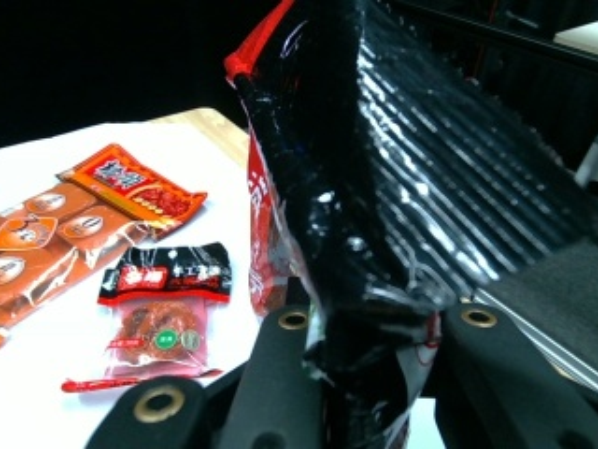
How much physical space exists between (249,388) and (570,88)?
6.687ft

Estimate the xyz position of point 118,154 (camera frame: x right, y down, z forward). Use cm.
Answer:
(-24.0, -9.4, 56.0)

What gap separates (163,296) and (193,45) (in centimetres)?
124.0

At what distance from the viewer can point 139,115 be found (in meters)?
1.388

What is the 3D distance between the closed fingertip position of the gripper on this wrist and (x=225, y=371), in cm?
25.1

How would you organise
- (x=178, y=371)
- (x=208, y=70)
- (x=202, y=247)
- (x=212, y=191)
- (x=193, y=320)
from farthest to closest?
(x=208, y=70) > (x=212, y=191) > (x=202, y=247) > (x=193, y=320) > (x=178, y=371)

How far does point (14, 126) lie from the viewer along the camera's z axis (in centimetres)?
115.2

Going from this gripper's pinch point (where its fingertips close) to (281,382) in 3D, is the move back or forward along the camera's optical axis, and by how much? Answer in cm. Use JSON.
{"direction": "back", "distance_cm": 4.8}

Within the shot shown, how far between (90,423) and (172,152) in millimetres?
385

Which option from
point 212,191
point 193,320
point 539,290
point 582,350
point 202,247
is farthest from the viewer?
point 539,290

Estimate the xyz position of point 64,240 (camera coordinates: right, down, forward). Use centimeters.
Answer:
(-23.3, 1.6, 42.0)

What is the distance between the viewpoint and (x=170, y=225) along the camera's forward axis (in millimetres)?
458

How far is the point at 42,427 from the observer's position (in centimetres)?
30.1

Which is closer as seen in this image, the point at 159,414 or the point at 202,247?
the point at 159,414

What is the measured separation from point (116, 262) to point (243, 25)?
1.265m

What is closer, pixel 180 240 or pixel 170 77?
pixel 180 240

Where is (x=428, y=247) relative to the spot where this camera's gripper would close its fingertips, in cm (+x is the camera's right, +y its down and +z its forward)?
(0.0, -0.4, -6.0)

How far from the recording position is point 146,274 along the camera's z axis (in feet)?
1.314

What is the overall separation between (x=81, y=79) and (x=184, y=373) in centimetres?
117.3

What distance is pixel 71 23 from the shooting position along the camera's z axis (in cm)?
113.1

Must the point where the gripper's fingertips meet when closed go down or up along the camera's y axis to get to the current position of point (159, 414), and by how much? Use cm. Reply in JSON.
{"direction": "down", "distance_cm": 2.1}

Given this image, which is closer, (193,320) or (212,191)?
(193,320)

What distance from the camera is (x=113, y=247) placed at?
42.4cm

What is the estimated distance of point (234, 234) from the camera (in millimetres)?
464

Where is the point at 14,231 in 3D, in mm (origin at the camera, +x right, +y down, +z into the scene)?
(-284, 7, 425)

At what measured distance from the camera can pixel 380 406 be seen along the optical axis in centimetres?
6.3

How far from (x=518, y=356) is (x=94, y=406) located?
0.332m
